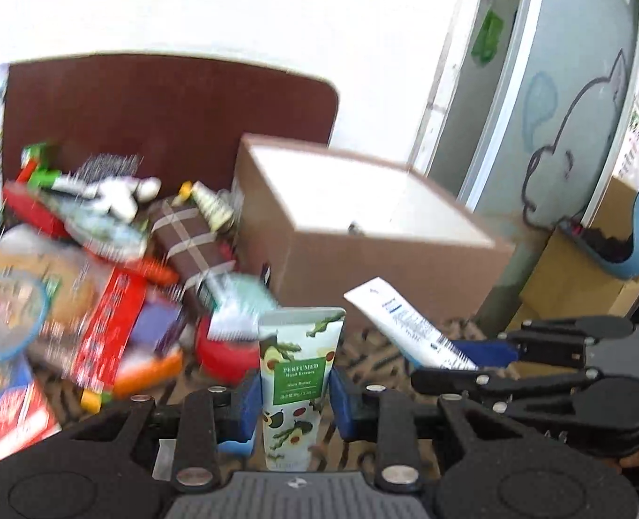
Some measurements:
Prompt: Need depth of the open brown cardboard box at pixel column 367, row 235 from the camera. [centimetres]
Response: 29.3cm

Prompt: what depth is the white tube at pixel column 405, row 322 at
[centimetres]
Response: 21.2cm

Prompt: Looking at this photo, is the green avocado hand cream tube at pixel column 299, row 376 or the red tape roll at pixel column 227, row 357 farther from where the picture was taken?
Response: The red tape roll

Prompt: In terms of distance from the camera, does the spot at pixel column 125, row 114 exceed the red packet at pixel column 109, row 329? Reply YES or NO.
Response: YES

Prompt: Which one is farther, camera-wise: the spot at pixel column 336, row 287 or the spot at pixel column 420, row 303?
Response: The spot at pixel column 420, row 303

Prompt: what is distance of the spot at pixel column 148, row 197 to the camera
[centimetres]
Response: 34.7cm

Prompt: What's the range from the camera to the spot at pixel column 311, row 172? [centimetres]
Response: 53.7cm

